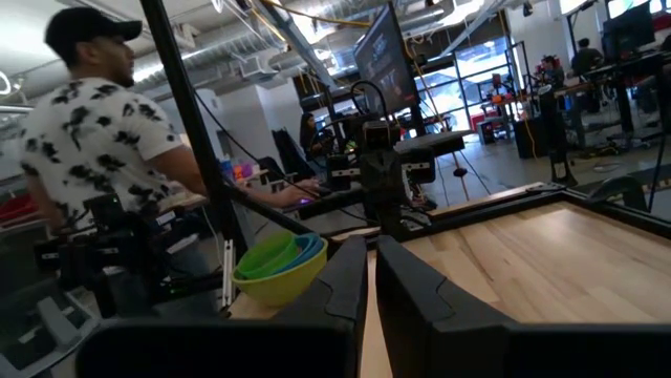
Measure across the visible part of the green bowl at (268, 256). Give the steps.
Real span ≈ 11.7 cm
Edges: (240, 273), (294, 241)
Apparent span = √((294 − 240)² + (273 − 241)²) = 63 px
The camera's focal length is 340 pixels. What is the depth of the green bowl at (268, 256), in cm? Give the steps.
Depth = focal length × real span ÷ apparent span = 340 × 11.7 ÷ 63 = 63.1 cm
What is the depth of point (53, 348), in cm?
156.1
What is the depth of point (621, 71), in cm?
314.8
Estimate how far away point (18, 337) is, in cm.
146.2
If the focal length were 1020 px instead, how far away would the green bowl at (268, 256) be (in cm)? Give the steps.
Depth = focal length × real span ÷ apparent span = 1020 × 11.7 ÷ 63 = 189.4 cm
